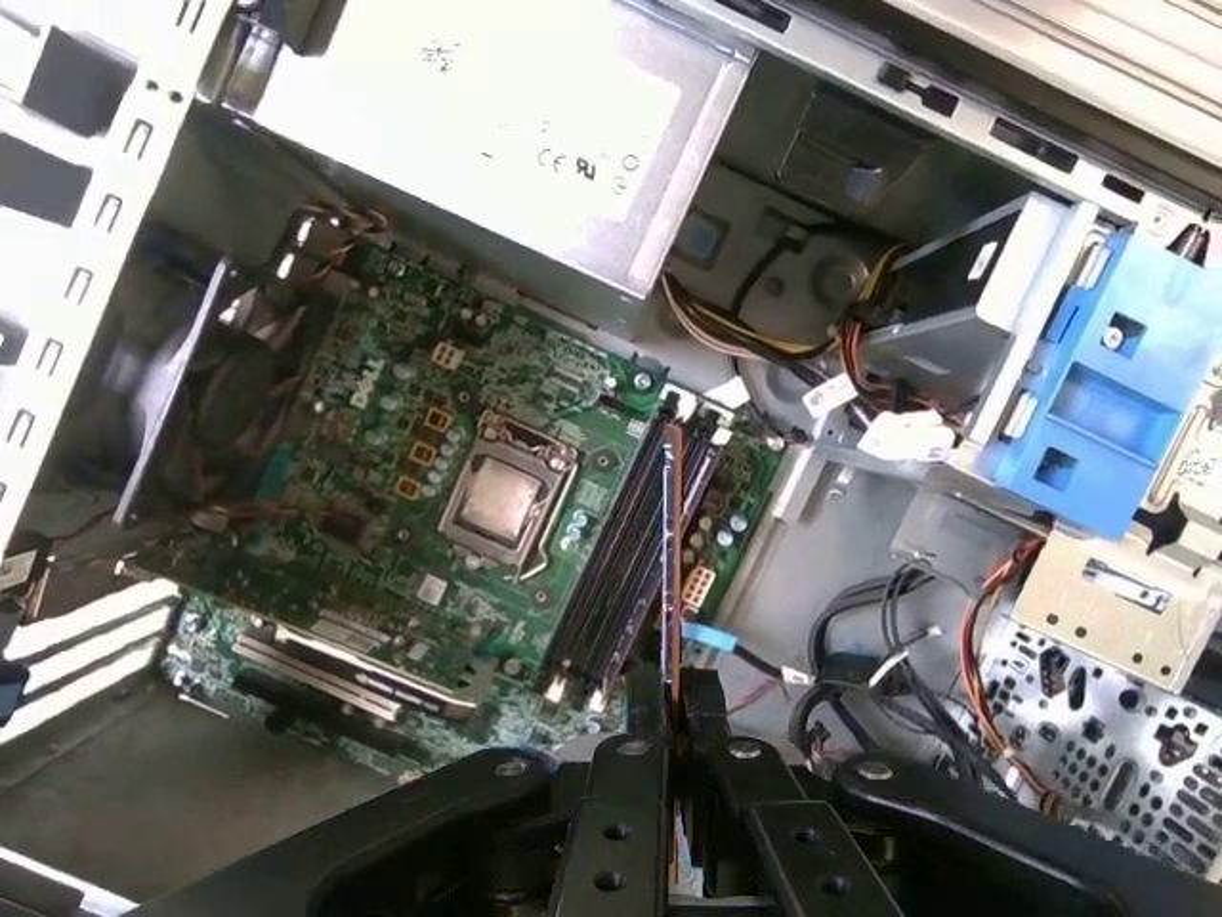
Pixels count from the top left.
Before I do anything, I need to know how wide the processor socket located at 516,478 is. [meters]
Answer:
0.049 meters.
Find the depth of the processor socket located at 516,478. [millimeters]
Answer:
370 millimeters.
